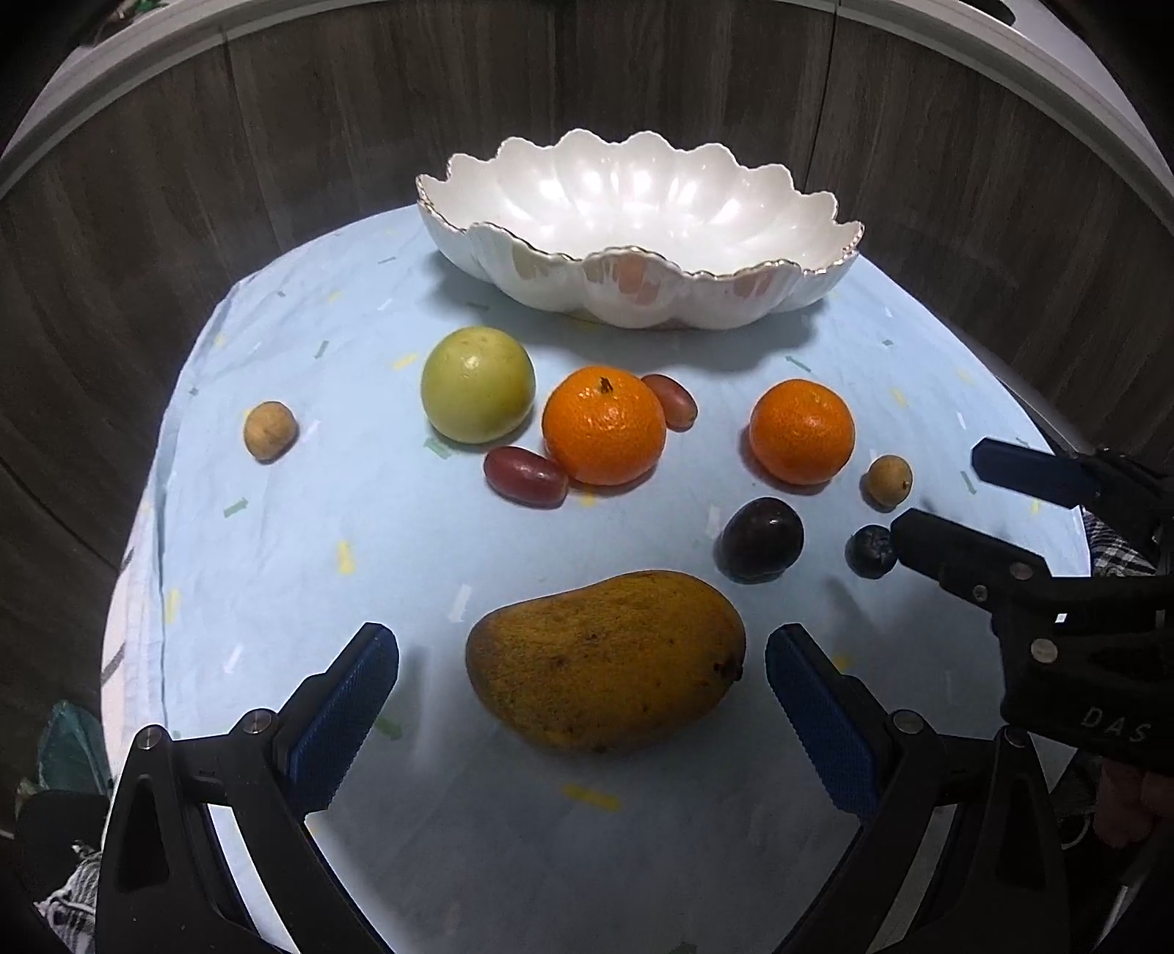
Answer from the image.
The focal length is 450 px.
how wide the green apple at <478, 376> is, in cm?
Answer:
Something like 4.5 cm.
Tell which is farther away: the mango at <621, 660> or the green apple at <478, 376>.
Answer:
It would be the green apple.
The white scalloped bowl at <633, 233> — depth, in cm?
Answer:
About 29.6 cm.
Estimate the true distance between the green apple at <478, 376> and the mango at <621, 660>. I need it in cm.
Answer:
Close to 11.2 cm.
